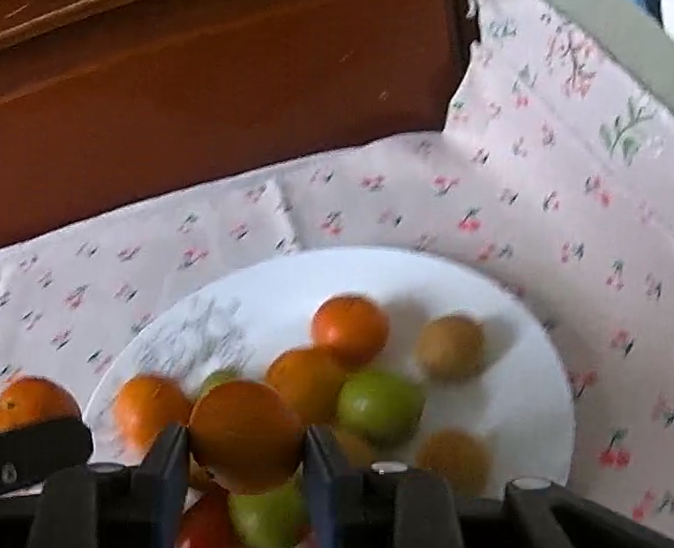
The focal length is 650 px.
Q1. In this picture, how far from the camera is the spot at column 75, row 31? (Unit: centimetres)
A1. 33.8 centimetres

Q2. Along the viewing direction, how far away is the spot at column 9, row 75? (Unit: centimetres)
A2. 34.4 centimetres

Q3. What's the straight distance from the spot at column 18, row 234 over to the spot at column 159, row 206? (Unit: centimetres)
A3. 10.5 centimetres

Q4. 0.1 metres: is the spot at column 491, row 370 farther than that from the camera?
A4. Yes

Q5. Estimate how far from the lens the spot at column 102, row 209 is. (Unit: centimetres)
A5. 42.0 centimetres

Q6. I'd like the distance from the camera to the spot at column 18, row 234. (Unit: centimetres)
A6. 41.5 centimetres

